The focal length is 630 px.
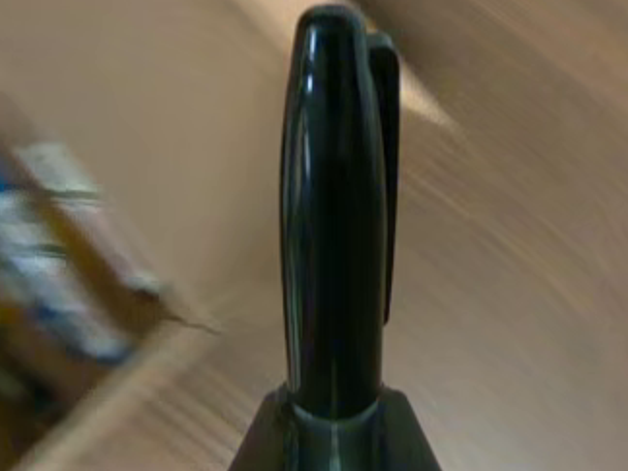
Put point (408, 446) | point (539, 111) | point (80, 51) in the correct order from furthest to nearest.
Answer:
1. point (539, 111)
2. point (80, 51)
3. point (408, 446)

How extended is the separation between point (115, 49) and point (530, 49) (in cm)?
20.8

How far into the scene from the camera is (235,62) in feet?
0.969

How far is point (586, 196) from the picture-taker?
1.059 ft

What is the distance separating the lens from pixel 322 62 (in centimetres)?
6.6

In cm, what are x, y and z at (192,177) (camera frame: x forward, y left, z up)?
(25.6, 4.9, 2.4)

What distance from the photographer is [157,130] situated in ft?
0.842

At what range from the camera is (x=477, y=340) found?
0.328 m

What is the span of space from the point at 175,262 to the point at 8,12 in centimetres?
11.9

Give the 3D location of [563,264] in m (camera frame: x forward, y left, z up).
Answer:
(0.325, -0.130, -0.015)

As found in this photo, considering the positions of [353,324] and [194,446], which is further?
[194,446]

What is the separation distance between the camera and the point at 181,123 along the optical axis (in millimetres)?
264

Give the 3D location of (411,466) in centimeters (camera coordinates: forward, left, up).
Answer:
(6.9, -1.1, -2.5)

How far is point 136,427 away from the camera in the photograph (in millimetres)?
340

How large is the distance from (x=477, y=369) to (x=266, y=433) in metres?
0.271

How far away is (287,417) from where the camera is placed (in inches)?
3.21

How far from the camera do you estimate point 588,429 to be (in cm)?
32.7

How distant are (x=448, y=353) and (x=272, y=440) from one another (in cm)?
26.7

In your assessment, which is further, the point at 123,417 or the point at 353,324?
the point at 123,417

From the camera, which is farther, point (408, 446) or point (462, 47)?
point (462, 47)

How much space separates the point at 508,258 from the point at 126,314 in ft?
0.658

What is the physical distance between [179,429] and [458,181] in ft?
0.640

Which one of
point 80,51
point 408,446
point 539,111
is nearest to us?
point 408,446
